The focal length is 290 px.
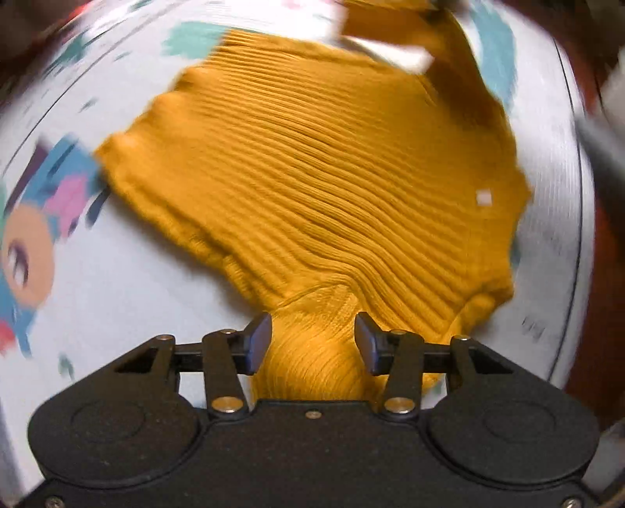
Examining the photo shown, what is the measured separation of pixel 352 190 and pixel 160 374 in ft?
0.565

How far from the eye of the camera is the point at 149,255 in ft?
0.687

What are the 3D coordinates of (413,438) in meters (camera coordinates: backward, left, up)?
(-0.050, -0.021, -0.039)

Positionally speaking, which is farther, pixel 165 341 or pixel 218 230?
pixel 218 230

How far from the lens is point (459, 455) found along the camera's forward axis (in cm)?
4.2

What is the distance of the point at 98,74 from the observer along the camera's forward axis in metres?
0.302

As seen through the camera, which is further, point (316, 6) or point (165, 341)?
point (316, 6)

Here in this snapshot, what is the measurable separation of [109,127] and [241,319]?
281 millimetres

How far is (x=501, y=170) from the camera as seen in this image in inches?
7.93

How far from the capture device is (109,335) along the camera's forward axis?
18.7 centimetres

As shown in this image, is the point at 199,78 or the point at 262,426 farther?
the point at 199,78

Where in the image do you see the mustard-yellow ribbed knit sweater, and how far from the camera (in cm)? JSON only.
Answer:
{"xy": [313, 164], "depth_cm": 21.3}

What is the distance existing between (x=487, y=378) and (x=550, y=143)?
1.231 ft

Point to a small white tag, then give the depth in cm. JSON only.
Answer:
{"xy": [484, 196], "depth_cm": 19.6}

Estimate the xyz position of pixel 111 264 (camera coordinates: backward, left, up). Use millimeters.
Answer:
(-206, 175, -10)

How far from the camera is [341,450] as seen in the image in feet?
0.158

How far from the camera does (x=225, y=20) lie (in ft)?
1.082

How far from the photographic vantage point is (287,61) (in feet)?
0.850

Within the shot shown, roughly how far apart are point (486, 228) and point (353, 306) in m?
0.115
